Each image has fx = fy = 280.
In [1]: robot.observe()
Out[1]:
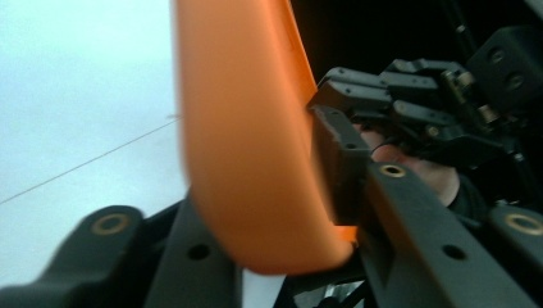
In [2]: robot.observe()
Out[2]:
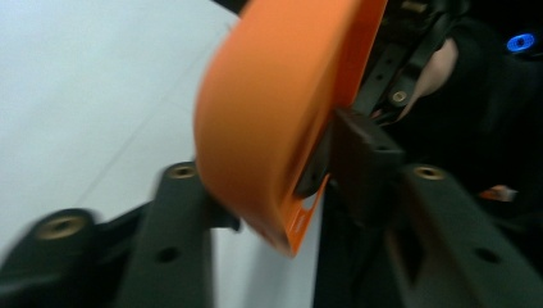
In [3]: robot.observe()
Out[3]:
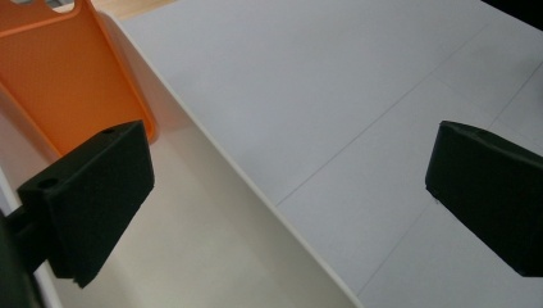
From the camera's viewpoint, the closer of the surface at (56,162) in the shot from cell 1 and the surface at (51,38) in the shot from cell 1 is the surface at (56,162) in the shot from cell 1.
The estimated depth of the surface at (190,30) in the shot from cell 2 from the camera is thirty-eight centimetres.
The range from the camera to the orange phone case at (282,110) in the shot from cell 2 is six centimetres.
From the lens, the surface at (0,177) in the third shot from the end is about fifteen centimetres away.
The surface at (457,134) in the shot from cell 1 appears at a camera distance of sixteen centimetres.
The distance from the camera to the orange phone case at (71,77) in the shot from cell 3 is twenty centimetres.
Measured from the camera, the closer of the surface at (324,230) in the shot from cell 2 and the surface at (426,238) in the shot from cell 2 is the surface at (426,238) in the shot from cell 2.
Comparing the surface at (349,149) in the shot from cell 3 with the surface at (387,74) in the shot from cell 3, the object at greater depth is the surface at (387,74) in the shot from cell 3.
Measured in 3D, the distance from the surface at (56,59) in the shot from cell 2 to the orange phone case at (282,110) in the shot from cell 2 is thirty centimetres.
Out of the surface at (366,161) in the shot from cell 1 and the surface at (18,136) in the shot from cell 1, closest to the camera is the surface at (366,161) in the shot from cell 1.
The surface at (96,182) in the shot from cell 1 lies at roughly nineteen centimetres from the camera.
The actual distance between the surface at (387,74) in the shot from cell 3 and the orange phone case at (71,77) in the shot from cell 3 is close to thirty-three centimetres.
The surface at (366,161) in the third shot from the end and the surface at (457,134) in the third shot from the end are eleven centimetres apart.
